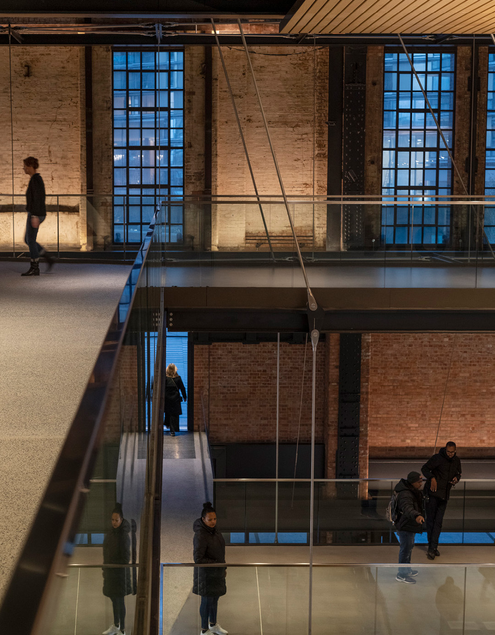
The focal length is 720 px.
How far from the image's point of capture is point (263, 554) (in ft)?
33.1

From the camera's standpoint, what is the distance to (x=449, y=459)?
9203 mm

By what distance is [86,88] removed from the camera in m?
14.8

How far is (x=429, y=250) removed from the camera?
10.1 metres

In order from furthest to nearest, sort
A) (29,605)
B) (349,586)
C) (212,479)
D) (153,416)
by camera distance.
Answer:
(212,479)
(349,586)
(153,416)
(29,605)

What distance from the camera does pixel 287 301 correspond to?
9.58 metres

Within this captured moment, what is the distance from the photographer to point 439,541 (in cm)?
1079

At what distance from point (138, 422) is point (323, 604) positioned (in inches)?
183

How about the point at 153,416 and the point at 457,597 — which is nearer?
the point at 153,416

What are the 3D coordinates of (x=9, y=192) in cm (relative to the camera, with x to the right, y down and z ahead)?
(-494, -259, 1497)

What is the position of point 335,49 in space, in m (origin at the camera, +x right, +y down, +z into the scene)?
(1.79, -5.46, 14.67)

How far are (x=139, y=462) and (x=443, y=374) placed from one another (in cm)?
1352

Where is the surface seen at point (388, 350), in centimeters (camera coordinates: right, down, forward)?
(299, 69, 1527)

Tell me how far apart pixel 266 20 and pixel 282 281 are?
335 cm

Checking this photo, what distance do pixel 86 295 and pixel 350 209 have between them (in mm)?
4251

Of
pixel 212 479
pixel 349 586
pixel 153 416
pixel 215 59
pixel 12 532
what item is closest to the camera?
pixel 12 532

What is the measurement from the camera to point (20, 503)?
2488mm

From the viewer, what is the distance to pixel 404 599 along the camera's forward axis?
6598mm

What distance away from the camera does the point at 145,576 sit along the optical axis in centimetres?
256

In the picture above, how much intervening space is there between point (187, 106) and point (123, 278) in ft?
21.8

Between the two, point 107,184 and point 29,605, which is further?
point 107,184

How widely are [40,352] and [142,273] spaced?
4.42 ft
